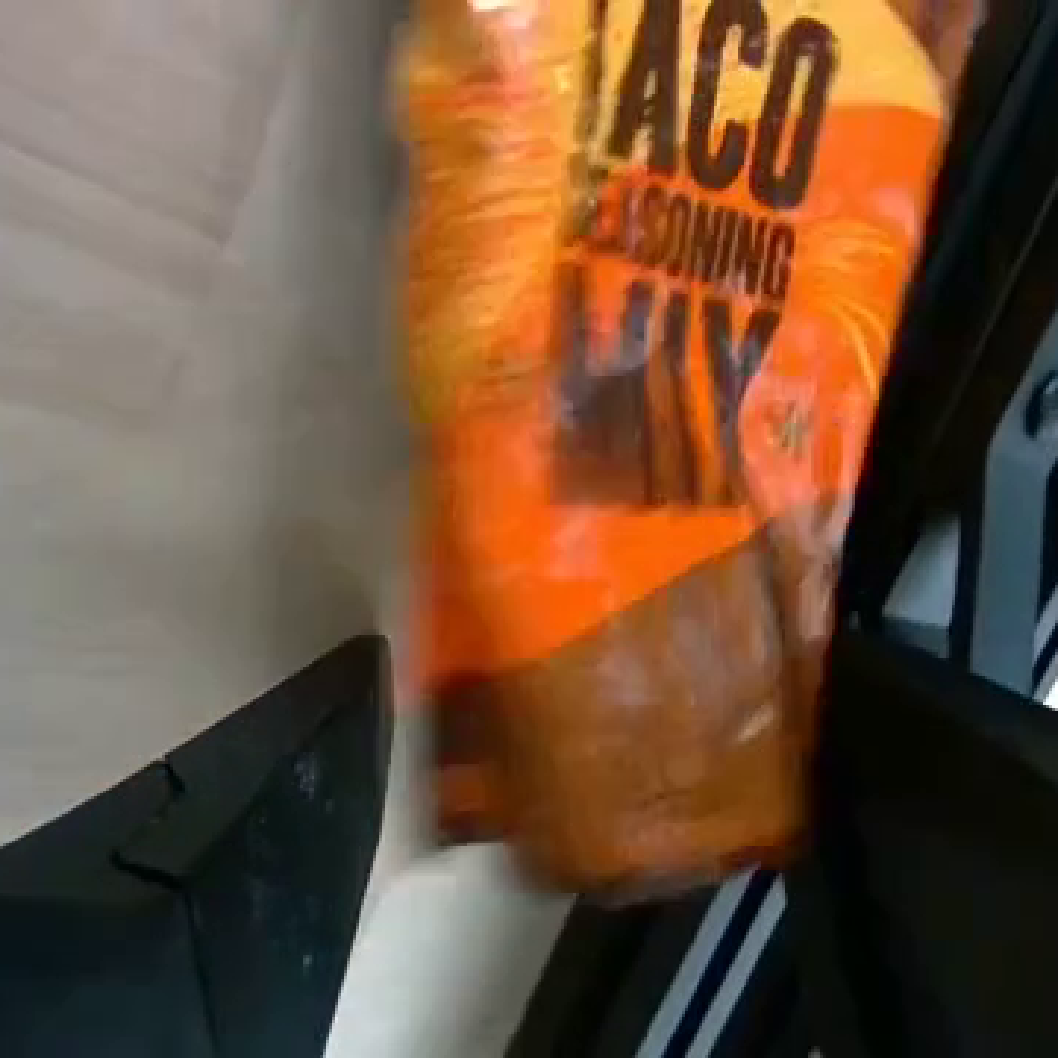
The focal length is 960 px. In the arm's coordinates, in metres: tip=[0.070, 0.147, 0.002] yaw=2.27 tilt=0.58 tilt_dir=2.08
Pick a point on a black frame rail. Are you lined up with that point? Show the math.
Black frame rail: at (1021, 383)
Going straight down, the gripper lands at: (638, 682)
Offset right in the image ≈ 0.056 m
Offset up in the image ≈ 0.028 m
Image right, in the arm's axes = (cos(yaw), sin(yaw)) = (cos(2.27), sin(2.27)) = (-0.644, 0.765)
Image up, in the arm's axes = (-sin(yaw), cos(yaw)) = (-0.765, -0.644)
Move = offset right × image right + offset up × image up = 0.056 × (-0.644, 0.765) + 0.028 × (-0.765, -0.644) = (-0.057, 0.025) m
New position = tip + move = (0.070, 0.147) + (-0.057, 0.025) = (0.013, 0.172) m
Length of the move = √((-0.057)² + 0.025²) = 0.062 m
Lined up (within 0.02 m)? 0.062 ≥ 0.02, so no
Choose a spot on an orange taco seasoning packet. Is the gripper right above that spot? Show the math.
Orange taco seasoning packet: at (639, 442)
Going straight down, the gripper lands at: (638, 682)
Offset right in the image ≈ -0.006 m
Offset up in the image ≈ 0.033 m
Image right, in the arm's axes = (cos(yaw), sin(yaw)) = (cos(2.27), sin(2.27)) = (-0.644, 0.765)
Image up, in the arm's axes = (-sin(yaw), cos(yaw)) = (-0.765, -0.644)
Move = offset right × image right + offset up × image up = -0.006 × (-0.644, 0.765) + 0.033 × (-0.765, -0.644) = (-0.021, -0.026) m
New position = tip + move = (0.070, 0.147) + (-0.021, -0.026) = (0.049, 0.121) m
Length of the move = √((-0.021)² + (-0.026)²) = 0.033 m
Lined up (within 0.02 m)? 0.033 ≥ 0.02, so no
